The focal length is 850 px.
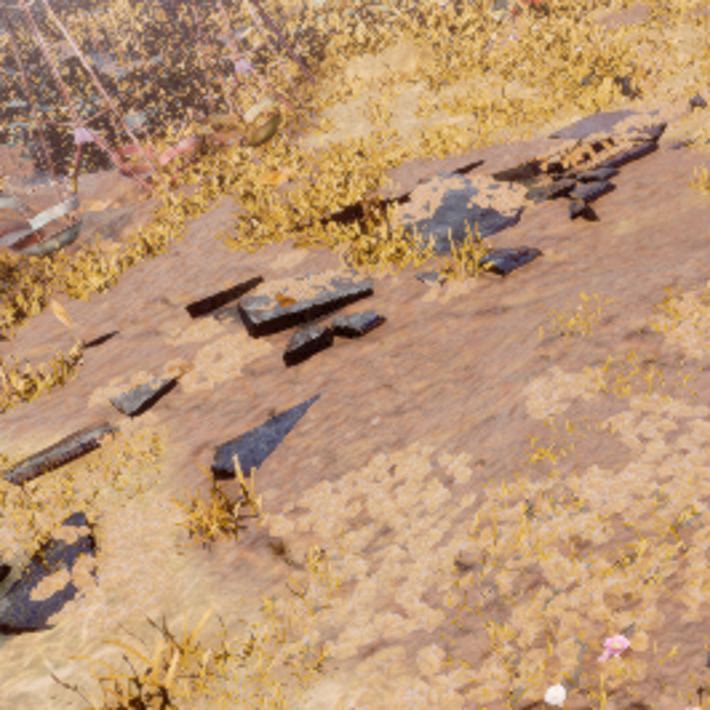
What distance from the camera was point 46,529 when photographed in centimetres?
820

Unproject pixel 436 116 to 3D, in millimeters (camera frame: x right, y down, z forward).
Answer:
(1985, -5417, 19696)

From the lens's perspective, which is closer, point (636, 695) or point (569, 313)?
point (636, 695)

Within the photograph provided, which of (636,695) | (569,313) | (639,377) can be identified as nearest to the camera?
(636,695)

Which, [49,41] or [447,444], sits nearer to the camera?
[447,444]

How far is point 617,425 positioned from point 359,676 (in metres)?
2.66

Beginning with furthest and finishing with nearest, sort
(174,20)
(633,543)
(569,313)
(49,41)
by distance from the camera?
(49,41) → (174,20) → (569,313) → (633,543)

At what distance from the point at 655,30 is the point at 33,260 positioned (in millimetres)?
12938

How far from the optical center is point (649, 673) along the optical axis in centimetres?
423

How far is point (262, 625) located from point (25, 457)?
4.82m

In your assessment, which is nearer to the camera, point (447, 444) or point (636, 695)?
point (636, 695)

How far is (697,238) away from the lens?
9684 millimetres

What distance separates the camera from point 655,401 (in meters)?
6.32

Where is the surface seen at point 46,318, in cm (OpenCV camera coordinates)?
(-452, -51, 1409)

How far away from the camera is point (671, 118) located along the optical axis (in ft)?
46.9

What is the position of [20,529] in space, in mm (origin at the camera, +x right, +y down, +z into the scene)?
(-2959, 1621, 8420)

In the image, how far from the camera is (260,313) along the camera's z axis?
36.6 ft

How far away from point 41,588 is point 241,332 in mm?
4619

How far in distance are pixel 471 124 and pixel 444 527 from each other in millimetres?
13443

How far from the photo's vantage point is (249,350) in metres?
10.6

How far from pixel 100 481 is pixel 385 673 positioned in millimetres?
4802

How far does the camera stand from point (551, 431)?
650 cm

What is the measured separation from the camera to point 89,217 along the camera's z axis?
20.3m
